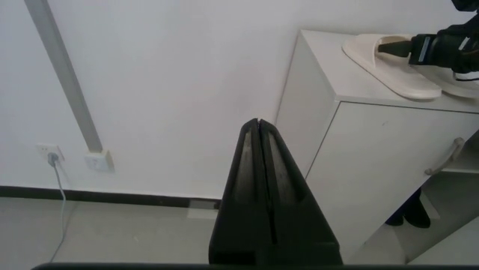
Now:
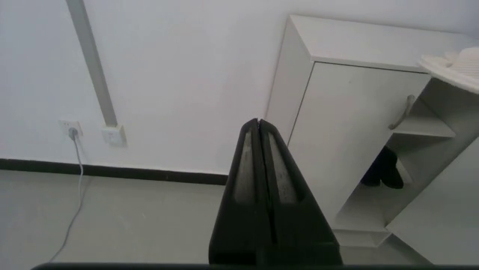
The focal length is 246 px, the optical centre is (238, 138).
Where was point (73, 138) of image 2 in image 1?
[53, 164]
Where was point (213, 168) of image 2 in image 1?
[212, 193]
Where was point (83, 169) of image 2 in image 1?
[65, 194]
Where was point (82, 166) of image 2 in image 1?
[63, 192]
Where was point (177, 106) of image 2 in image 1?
[169, 130]
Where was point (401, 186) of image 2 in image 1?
[428, 225]
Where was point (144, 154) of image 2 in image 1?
[134, 180]
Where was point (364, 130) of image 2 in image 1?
[395, 175]
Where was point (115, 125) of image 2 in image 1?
[100, 151]
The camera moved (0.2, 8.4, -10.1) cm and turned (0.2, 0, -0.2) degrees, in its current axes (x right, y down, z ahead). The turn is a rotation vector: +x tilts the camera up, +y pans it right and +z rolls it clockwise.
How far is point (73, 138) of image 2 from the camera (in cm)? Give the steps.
In image 1: (53, 164)
Lens distortion: small
Corrected for the turn = (53, 164) rotated by (-0.2, 0, 0.2) degrees = (53, 164)
Disparity in y = 164 - 138 = 26 px
Pixels from centre = 164 - 138 = 26 px
Depth = (focal length · move down - pixels from centre · move ahead) / disparity = (246 · 8.4 - 26 · (-10.1)) / 26 = (2066.4 - (-262.6)) / 26 = 2329 / 26 = 89.6 cm
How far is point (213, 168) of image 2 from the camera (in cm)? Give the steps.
In image 1: (212, 193)
Lens distortion: small
Corrected for the turn = (212, 193) rotated by (-0.2, 0, 0.2) degrees = (212, 194)
Disparity in y = 194 - 168 = 26 px
Pixels from centre = 194 - 138 = 56 px
Depth = (focal length · move down - pixels from centre · move ahead) / disparity = (246 · 8.4 - 56 · (-10.1)) / 26 = (2066.4 - (-565.6)) / 26 = 2632 / 26 = 101.2 cm
